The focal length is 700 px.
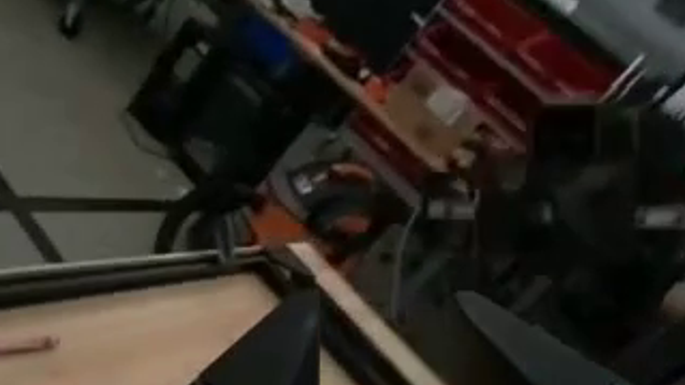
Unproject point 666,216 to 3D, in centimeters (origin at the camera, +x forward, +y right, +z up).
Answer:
(42.1, 19.4, -1.4)

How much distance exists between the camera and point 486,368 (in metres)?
0.086

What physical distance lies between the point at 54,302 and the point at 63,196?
74.63 inches

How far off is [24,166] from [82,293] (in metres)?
1.933

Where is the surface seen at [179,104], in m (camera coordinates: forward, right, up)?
(3.143, -0.741, 0.398)

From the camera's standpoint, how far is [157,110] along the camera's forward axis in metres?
3.181

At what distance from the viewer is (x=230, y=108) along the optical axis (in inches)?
120.53

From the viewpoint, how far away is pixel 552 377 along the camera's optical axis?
0.075 meters

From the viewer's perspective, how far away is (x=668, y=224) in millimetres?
417

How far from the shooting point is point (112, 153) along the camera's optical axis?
281.0cm

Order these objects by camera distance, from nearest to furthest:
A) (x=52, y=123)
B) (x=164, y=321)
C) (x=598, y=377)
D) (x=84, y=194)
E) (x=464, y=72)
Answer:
(x=598, y=377), (x=164, y=321), (x=84, y=194), (x=52, y=123), (x=464, y=72)

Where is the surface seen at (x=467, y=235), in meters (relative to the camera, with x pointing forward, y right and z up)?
(0.474, 0.084, -0.029)

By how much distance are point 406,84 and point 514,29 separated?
5.521 feet

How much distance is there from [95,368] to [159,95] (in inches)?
111.00

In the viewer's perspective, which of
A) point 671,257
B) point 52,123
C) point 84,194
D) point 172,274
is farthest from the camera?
point 52,123

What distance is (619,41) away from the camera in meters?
4.253

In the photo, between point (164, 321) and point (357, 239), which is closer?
point (164, 321)

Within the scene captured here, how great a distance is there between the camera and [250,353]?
0.080 metres

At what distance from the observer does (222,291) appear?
0.744 metres

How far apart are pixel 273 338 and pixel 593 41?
15.006 ft

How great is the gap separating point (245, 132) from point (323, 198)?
795 millimetres

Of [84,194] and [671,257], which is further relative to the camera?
[84,194]

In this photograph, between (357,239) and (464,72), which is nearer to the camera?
(357,239)
